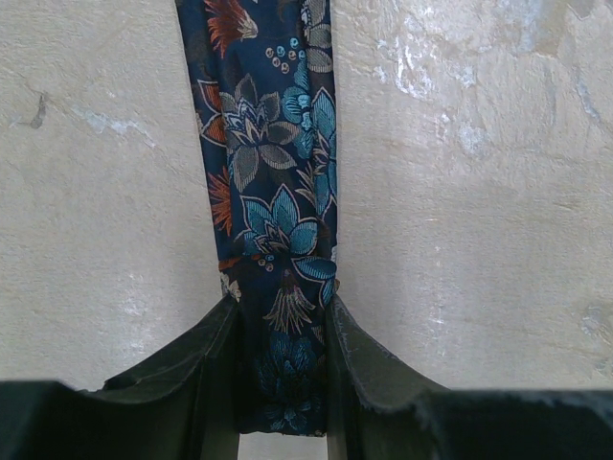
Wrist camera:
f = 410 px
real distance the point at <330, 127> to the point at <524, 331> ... 110 mm
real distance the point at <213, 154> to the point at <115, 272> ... 57 mm
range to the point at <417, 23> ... 142 mm
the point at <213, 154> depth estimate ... 141 mm
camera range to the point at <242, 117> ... 137 mm
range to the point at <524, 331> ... 163 mm
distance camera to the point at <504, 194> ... 153 mm
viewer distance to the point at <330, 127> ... 143 mm
